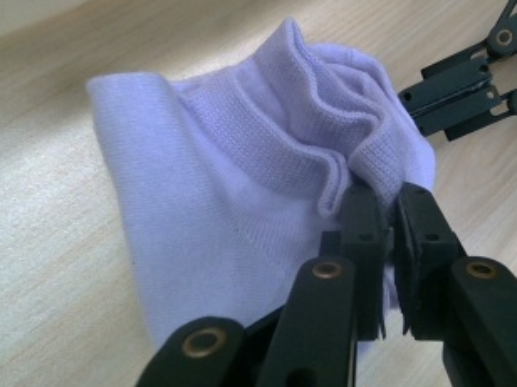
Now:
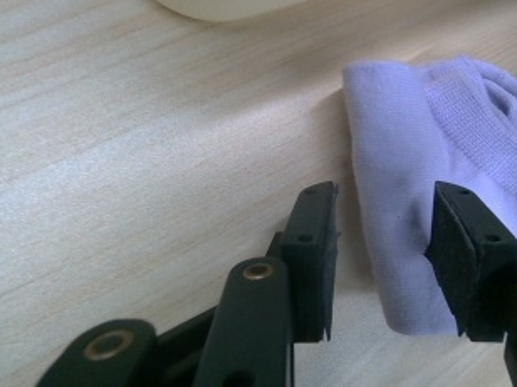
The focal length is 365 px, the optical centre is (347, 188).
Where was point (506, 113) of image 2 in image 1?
[349, 102]
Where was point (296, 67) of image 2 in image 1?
[76, 94]
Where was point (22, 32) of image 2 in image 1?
out of view
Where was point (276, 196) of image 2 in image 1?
[76, 252]
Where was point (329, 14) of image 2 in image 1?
[113, 20]
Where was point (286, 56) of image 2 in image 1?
[59, 82]
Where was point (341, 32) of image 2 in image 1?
[134, 40]
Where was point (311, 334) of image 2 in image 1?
on the gripper
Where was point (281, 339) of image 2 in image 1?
on the gripper
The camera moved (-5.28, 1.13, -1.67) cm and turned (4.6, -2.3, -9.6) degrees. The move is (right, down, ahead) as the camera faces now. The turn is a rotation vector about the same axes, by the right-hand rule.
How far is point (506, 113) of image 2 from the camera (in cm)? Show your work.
Match in image 1: (349, 102)
Lens distortion: small
With the camera's turn undone = (349, 102) rotated by (-4.6, 2.3, 9.6) degrees = (375, 135)
Shift in x = 375 - 506 = -131 px
Pixels from centre = 375 - 347 = 28 px
Depth = (focal length * move right - pixels from centre * move ahead) / shift = (365 * (-5.28) - 28 * (-1.67)) / (-131) = (-1927.2 - (-46.76)) / (-131) = -1880.44 / (-131) = 14.4 cm
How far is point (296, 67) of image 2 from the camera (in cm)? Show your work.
Match in image 1: (76, 94)
Lens distortion: small
With the camera's turn undone = (76, 94) rotated by (-4.6, 2.3, 9.6) degrees = (119, 86)
Shift in x = 119 - 296 = -177 px
Pixels from centre = 119 - 347 = -228 px
Depth = (focal length * move right - pixels from centre * move ahead) / shift = (365 * (-5.28) - (-228) * (-1.67)) / (-177) = (-1927.2 - 380.76) / (-177) = -2307.96 / (-177) = 13.0 cm
